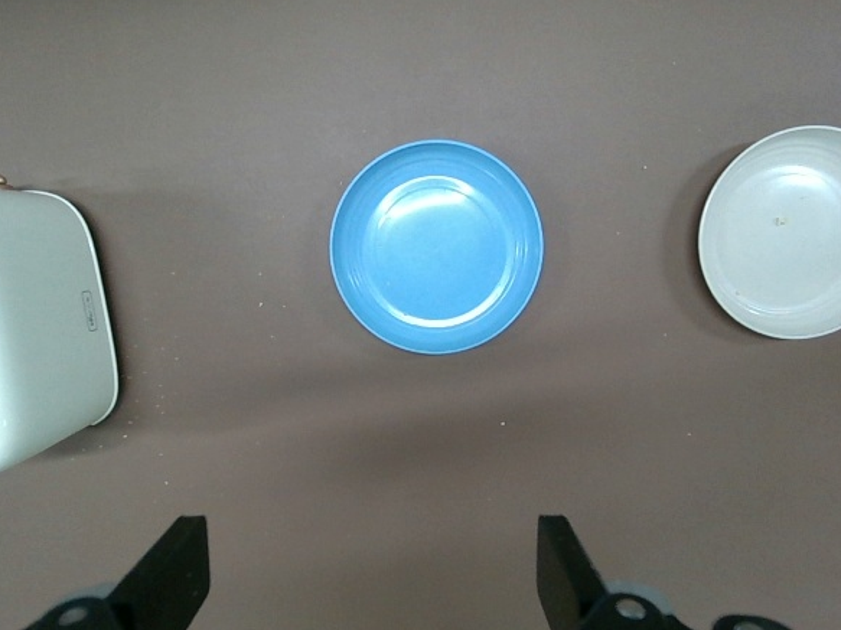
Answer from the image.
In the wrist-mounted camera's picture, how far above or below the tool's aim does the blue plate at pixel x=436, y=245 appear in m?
Up: 0.097m
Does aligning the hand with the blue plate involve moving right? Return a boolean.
True
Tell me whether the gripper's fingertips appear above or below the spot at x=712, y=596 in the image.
Above
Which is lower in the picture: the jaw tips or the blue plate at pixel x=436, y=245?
The jaw tips
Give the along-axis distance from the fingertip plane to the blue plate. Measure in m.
0.384m
